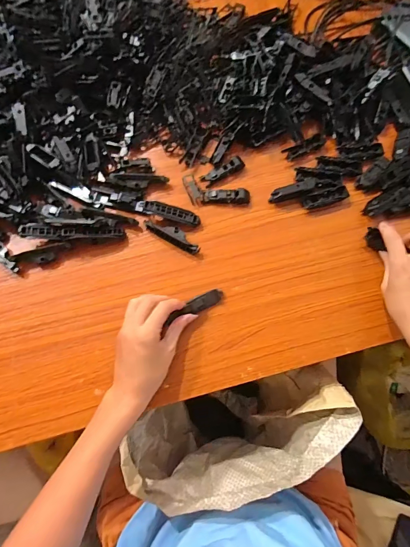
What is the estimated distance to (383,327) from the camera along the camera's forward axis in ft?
1.366

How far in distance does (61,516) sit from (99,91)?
19.73 inches

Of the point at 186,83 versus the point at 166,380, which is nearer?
the point at 166,380

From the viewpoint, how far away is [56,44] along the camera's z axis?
443 mm

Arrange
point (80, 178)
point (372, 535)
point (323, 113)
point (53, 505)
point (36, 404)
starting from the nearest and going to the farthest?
1. point (53, 505)
2. point (36, 404)
3. point (80, 178)
4. point (323, 113)
5. point (372, 535)

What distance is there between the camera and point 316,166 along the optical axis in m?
0.475

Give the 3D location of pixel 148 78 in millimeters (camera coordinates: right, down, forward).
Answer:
(-81, -280, 468)

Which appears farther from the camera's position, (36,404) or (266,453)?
(266,453)

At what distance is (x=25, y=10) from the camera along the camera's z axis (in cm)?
43.5

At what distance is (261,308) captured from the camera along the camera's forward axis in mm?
414

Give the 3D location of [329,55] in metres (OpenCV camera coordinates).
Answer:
(0.184, -0.323, 0.482)

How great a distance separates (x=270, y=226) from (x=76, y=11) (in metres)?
0.396

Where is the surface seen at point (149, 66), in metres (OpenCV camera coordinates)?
(-0.079, -0.298, 0.469)

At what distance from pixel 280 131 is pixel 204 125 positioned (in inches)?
4.39

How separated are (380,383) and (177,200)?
666mm

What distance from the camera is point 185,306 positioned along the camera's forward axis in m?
0.394

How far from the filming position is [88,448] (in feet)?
1.027

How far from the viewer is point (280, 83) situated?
47.8 cm

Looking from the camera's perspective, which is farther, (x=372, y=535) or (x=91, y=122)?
(x=372, y=535)

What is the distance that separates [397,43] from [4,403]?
0.768 metres

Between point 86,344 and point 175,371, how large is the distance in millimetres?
114

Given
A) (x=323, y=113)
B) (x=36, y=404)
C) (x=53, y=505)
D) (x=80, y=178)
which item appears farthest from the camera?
(x=323, y=113)

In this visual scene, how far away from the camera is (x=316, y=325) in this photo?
1.351ft
